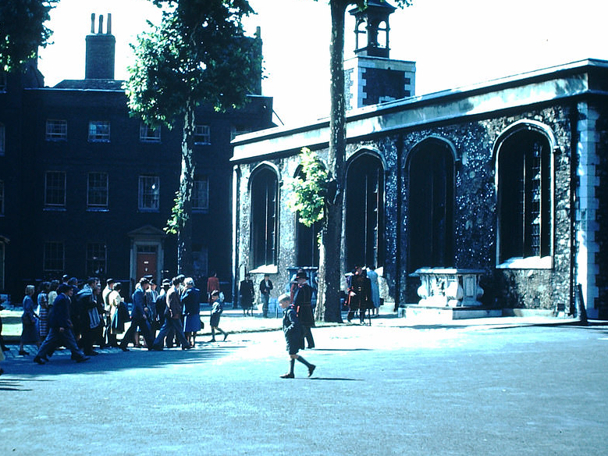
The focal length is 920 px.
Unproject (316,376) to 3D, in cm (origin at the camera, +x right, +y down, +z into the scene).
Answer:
(20, 238, 1472)

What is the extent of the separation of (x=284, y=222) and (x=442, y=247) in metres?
9.92

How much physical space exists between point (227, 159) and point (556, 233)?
27385 mm

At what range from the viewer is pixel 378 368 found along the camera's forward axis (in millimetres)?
15620

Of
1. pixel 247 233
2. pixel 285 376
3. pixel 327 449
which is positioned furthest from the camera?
pixel 247 233

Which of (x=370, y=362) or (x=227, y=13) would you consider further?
(x=227, y=13)

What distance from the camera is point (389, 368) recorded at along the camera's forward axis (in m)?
15.6

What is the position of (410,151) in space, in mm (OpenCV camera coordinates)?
(3619, -2596, 31703)

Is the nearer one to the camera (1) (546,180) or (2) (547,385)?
(2) (547,385)

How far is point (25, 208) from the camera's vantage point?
159 ft

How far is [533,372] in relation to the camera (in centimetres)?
1461

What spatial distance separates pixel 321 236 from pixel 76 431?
19.0 meters

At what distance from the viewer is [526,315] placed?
89.1ft

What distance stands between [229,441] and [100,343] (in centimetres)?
1449

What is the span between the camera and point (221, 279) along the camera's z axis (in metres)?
50.5

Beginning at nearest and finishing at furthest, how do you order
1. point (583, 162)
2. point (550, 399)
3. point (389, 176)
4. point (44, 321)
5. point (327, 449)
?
point (327, 449) < point (550, 399) < point (44, 321) < point (583, 162) < point (389, 176)

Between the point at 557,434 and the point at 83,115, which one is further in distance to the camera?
the point at 83,115

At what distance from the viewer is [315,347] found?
20.2 m

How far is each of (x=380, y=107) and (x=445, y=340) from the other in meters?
13.4

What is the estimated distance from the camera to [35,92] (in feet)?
160

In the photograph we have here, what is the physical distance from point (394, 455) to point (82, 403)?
497cm

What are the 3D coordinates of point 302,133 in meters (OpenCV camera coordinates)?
(-0.07, -3.93, 38.29)

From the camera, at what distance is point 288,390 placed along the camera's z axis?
12.9 m
